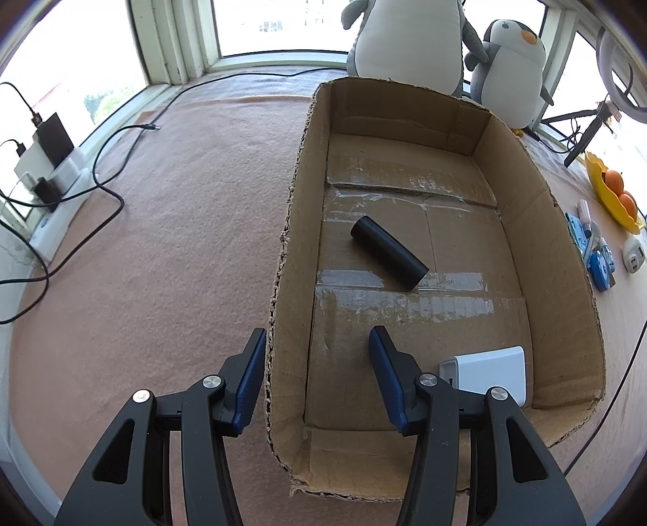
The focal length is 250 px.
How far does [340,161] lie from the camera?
0.192m

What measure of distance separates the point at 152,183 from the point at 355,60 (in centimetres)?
31.2

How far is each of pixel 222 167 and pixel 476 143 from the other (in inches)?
9.96

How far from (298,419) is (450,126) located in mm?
265

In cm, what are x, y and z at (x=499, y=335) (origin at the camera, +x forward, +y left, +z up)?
(12.6, -11.6, -4.3)

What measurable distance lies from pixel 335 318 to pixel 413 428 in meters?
0.077

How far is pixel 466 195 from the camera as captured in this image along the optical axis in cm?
18.1

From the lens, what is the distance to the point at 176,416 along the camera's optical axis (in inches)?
2.42

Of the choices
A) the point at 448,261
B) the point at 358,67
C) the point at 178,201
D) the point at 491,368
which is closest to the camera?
the point at 491,368

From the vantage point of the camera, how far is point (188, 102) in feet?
0.951

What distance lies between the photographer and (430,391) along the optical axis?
0.069 meters

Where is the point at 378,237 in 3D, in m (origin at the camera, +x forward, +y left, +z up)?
(0.144, -0.035, 0.019)

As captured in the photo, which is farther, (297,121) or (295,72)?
(295,72)

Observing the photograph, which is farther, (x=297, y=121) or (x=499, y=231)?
(x=297, y=121)

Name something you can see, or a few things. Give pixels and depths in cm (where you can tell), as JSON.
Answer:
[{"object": "black cylinder", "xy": [387, 252], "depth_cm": 14.1}, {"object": "white block", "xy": [491, 372], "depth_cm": 9.5}, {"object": "cardboard box", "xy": [562, 226]}]

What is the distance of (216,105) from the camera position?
27.1 centimetres

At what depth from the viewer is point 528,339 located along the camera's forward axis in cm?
12.3

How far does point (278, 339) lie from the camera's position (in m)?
0.077
